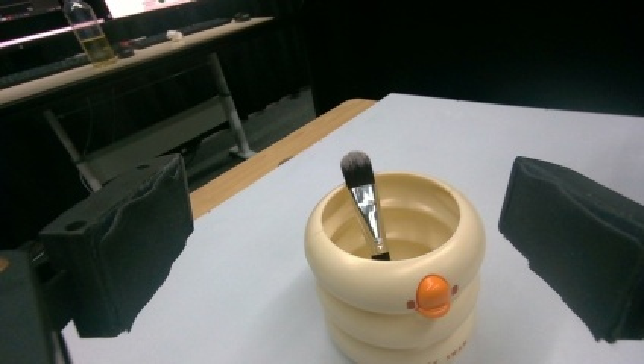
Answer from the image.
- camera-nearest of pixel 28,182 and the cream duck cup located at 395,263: cream duck cup located at 395,263
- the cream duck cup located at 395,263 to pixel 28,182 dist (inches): 65.9
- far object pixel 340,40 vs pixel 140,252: pixel 340,40
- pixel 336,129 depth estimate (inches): 21.2
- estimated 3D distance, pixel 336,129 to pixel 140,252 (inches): 19.0
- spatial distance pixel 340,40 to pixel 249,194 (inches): 35.8
